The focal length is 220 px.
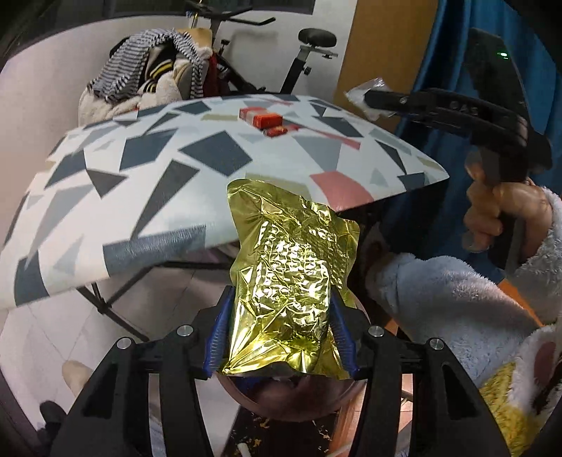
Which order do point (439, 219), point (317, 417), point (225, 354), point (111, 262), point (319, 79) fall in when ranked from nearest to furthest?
point (225, 354), point (111, 262), point (317, 417), point (439, 219), point (319, 79)

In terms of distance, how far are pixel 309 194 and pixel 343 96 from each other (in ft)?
2.334

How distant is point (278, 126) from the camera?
1.366ft

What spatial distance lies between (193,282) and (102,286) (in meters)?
0.390

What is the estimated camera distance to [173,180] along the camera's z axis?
25.8 cm

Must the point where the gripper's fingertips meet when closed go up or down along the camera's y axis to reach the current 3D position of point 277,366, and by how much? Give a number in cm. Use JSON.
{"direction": "down", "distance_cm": 2.8}

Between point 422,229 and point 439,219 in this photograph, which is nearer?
point 439,219

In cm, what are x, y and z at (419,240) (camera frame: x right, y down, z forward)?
(47.9, 2.4, 62.7)

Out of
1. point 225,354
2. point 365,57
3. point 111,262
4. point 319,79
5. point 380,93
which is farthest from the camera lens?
point 319,79

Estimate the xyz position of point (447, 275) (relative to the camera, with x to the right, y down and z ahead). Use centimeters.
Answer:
(31.7, 7.8, 31.1)

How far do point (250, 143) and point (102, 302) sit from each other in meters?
0.451

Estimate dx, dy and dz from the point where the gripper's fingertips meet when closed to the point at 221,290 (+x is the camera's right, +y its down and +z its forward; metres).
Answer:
(-0.195, 0.157, 0.566)

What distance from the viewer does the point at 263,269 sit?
4.74 inches

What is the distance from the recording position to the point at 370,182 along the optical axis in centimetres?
31.9

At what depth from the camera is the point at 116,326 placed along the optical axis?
1.715 feet

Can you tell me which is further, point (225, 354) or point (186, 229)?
point (186, 229)

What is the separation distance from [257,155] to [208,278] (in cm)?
52.8

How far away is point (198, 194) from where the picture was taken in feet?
0.802

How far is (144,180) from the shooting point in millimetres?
252

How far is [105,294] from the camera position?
58.3 centimetres

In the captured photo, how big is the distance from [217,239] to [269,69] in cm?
145.8

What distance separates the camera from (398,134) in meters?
0.723

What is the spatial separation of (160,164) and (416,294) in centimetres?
52.7

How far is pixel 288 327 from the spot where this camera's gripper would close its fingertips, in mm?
33

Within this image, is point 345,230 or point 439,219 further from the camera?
point 439,219

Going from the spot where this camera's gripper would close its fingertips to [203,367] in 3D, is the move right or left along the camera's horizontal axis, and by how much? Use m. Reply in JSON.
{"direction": "left", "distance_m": 0.026}

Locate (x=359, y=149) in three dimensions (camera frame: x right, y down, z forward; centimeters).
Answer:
(16.8, -17.7, 40.6)
